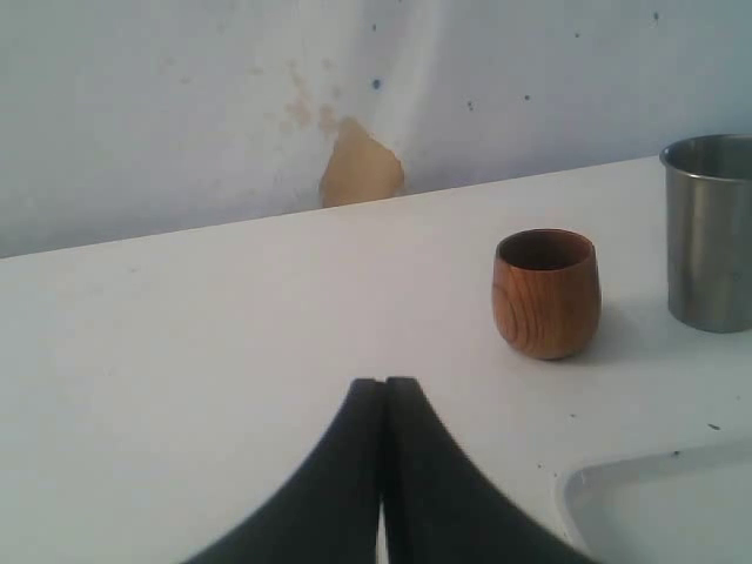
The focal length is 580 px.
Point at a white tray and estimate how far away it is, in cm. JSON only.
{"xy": [588, 487], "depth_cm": 31.4}
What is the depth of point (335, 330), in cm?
48.6
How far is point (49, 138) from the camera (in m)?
0.705
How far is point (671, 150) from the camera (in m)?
0.400
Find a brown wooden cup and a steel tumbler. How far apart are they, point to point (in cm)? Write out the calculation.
Brown wooden cup: at (546, 295), depth ~ 37.8 cm
Steel tumbler: at (711, 235), depth ~ 37.4 cm
Offset across the image ~ 11.0 cm
Depth offset = 37.8 - 37.4 = 0.4 cm
Straight-line distance = sqrt(offset across the image**2 + depth offset**2) = sqrt(11.0**2 + 0.4**2) = 11.0 cm
